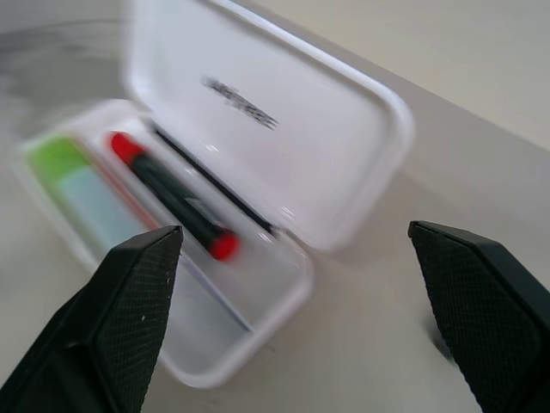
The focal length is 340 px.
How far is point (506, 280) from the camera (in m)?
0.06
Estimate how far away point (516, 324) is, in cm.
6.1
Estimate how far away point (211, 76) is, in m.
0.22
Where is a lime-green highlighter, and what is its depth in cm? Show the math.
Pixel: (75, 185)
Edge pixels: (62, 211), (104, 178)
Apparent size = sqrt((104 - 62)^2 + (211 - 178)^2) = 53 px
Real size: about 3.5 cm
Distance = focal length * real size / apparent size = 340 * 3.5 / 53 = 22.5 cm
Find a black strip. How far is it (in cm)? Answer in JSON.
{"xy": [163, 135], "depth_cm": 26.6}
